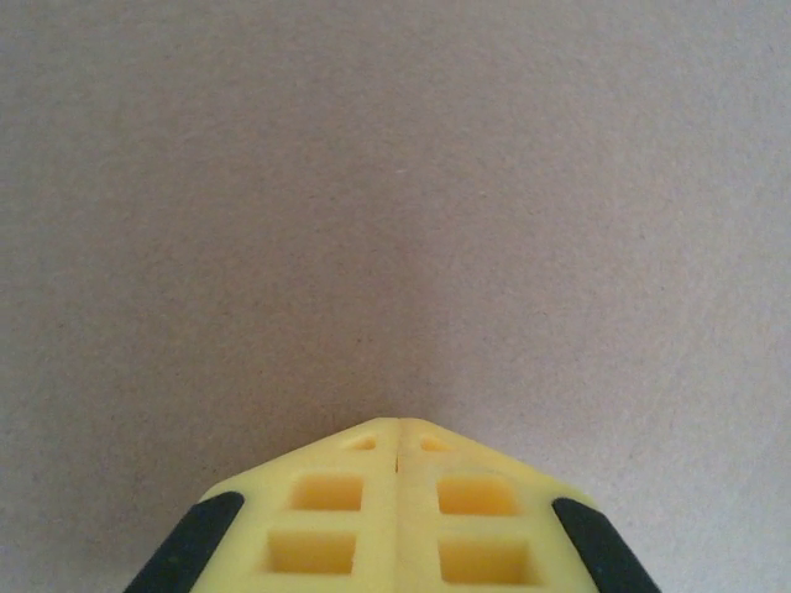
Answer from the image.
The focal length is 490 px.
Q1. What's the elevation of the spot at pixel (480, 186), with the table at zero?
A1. 0 millimetres

